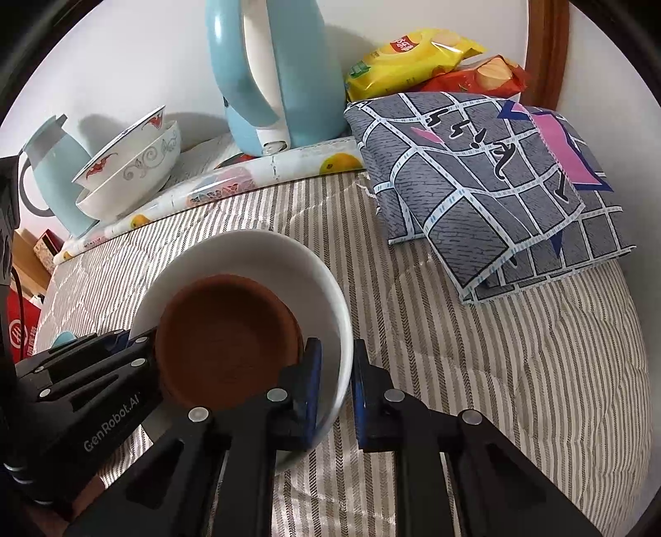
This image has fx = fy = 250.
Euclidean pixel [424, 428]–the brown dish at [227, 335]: 9.6 cm
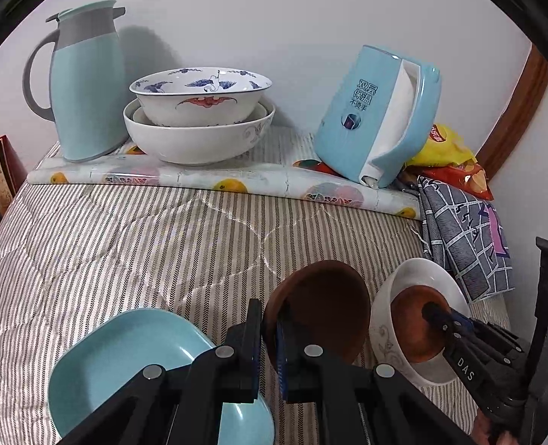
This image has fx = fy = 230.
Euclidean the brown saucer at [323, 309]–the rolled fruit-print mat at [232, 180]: 17.6 cm
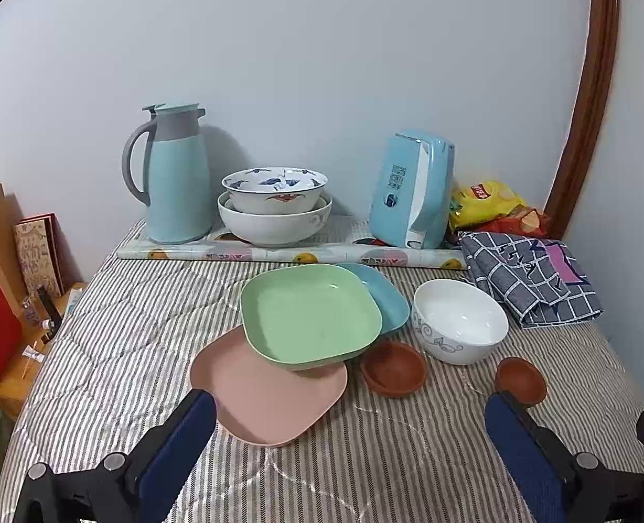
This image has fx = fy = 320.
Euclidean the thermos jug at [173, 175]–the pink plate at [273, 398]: 38.2 cm
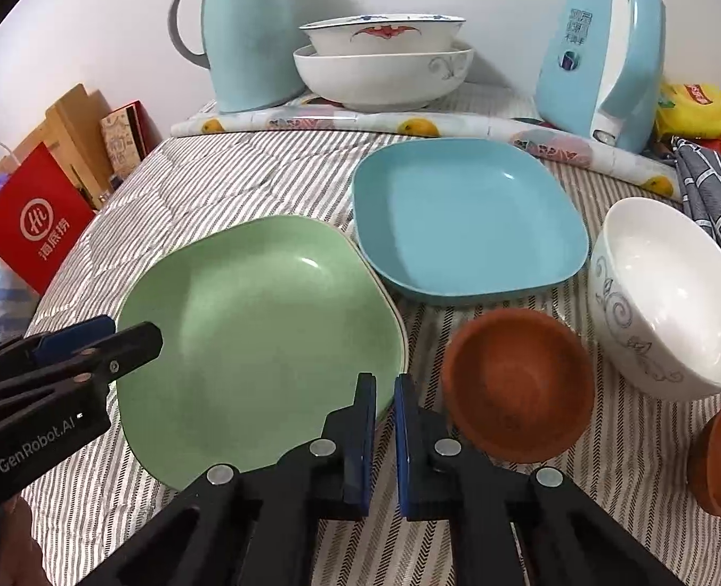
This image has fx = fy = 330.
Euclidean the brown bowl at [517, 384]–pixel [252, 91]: 41.4 cm
